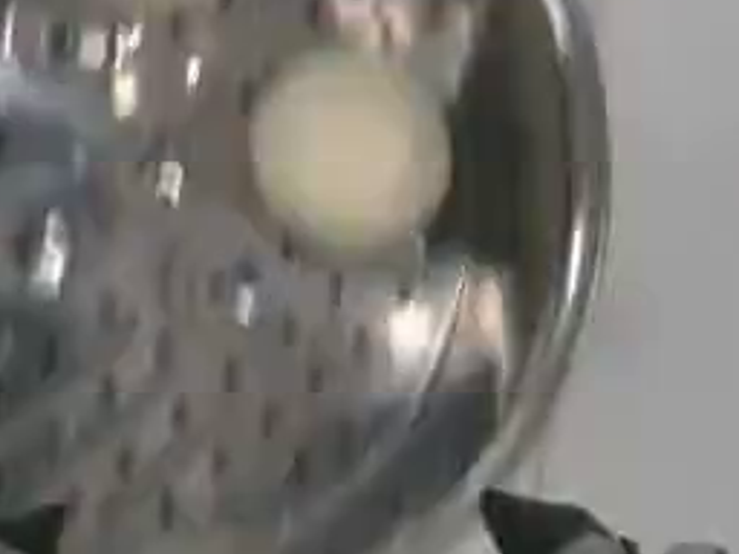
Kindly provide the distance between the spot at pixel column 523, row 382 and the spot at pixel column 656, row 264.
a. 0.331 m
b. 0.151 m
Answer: a
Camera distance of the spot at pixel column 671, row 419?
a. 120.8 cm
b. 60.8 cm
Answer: b
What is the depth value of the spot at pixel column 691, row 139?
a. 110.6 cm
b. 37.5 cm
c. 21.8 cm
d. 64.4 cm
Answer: d
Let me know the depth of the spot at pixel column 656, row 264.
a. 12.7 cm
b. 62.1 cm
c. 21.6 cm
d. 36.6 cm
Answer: b
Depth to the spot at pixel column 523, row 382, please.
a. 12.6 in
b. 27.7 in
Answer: a
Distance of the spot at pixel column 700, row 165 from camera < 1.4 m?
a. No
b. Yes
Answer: b
